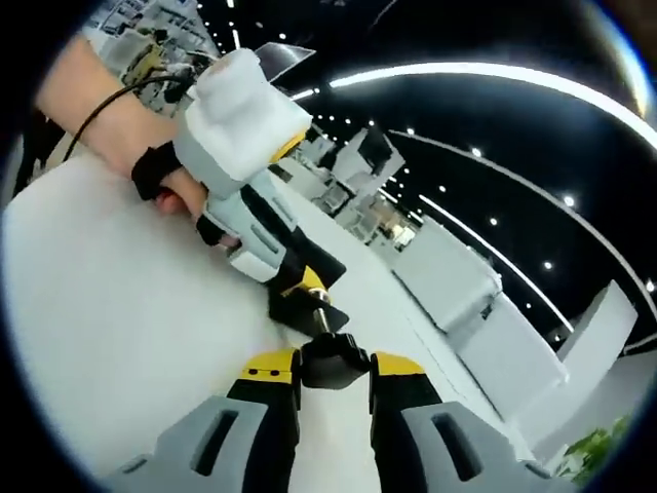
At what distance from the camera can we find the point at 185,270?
0.11 meters

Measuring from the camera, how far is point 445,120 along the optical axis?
8.745 ft

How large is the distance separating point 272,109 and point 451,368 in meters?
0.56

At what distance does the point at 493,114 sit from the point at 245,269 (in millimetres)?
2996

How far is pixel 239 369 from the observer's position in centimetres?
9.1

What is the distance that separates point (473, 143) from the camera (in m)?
2.54

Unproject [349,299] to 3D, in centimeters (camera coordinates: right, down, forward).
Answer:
(1.5, 7.2, 29.5)

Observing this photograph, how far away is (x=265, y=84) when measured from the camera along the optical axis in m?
0.08

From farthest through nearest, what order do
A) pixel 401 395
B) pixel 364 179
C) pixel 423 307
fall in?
1. pixel 364 179
2. pixel 423 307
3. pixel 401 395

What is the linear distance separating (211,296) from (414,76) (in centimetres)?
352.8

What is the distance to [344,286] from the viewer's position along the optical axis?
322 millimetres

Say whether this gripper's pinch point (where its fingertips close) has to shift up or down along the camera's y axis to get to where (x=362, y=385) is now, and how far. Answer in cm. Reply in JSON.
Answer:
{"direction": "down", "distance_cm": 6.0}

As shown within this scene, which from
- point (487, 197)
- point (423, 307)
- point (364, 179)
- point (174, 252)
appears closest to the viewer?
point (174, 252)

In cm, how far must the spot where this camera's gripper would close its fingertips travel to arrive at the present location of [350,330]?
10.0

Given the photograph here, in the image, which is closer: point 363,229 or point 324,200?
point 324,200

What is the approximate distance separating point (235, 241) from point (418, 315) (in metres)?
0.58

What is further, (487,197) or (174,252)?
(487,197)

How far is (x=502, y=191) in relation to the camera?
2.71 meters

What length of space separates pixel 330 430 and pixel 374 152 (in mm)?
2114

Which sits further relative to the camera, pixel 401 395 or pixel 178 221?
pixel 178 221

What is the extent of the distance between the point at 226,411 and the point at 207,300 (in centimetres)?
7.8

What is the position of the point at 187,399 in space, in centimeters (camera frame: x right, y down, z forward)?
(-6.2, 6.2, 5.6)

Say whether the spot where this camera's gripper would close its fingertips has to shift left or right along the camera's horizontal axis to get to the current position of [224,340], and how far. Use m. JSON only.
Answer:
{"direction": "left", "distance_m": 0.073}

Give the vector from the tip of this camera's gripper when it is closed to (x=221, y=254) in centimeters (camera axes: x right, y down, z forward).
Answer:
(-10.4, -5.0, 2.5)

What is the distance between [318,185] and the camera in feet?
7.24

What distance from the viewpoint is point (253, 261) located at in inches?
5.23

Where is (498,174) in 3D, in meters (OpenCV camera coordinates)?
(2.448, -1.123, 2.524)
